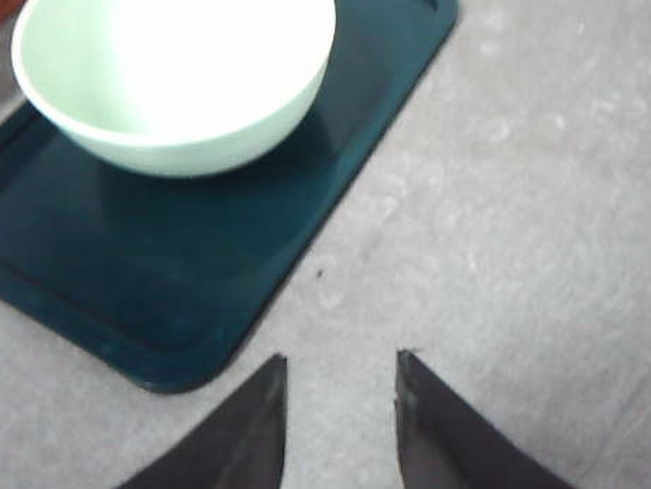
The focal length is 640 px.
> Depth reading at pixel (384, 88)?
Pixel (384, 88) is at a depth of 32.3 cm.
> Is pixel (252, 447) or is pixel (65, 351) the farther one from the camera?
Between pixel (65, 351) and pixel (252, 447), the one that lies farther from the camera is pixel (65, 351).
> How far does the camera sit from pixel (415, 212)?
The distance between the camera and pixel (415, 212) comes out to 29.1 cm.
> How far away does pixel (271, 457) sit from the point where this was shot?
Relative to the camera, pixel (271, 457) sits at a depth of 10.4 cm.
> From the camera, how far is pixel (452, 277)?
The range from the camera to pixel (452, 277) is 27.4 cm.
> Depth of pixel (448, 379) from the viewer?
Measured from the camera, pixel (448, 379) is 25.3 cm away.
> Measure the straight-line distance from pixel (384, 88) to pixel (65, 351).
Measured point to point, pixel (384, 88) and pixel (65, 351) are 19.2 cm apart.
